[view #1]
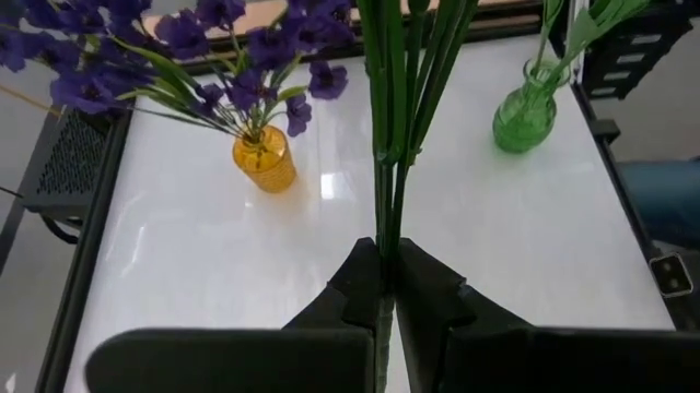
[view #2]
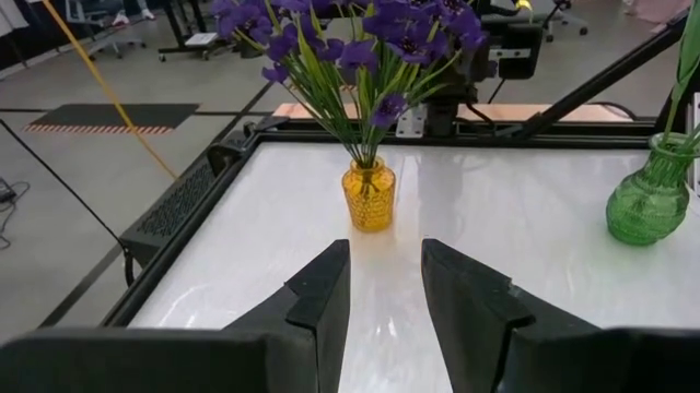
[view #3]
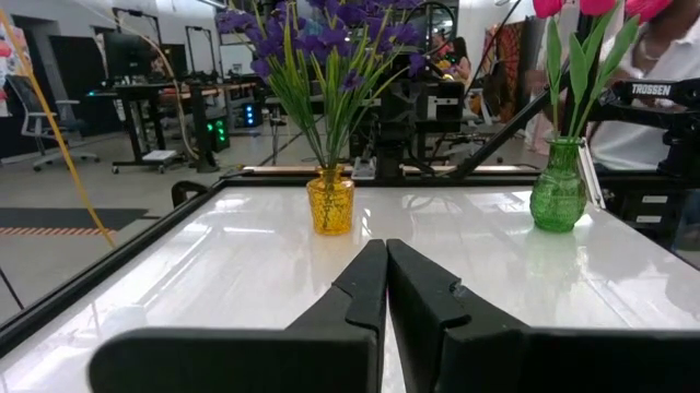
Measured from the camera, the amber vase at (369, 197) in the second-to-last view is 0.462 meters away.
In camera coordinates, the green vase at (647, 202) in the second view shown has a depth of 0.404 meters.
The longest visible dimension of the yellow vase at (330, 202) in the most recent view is 0.101 meters.
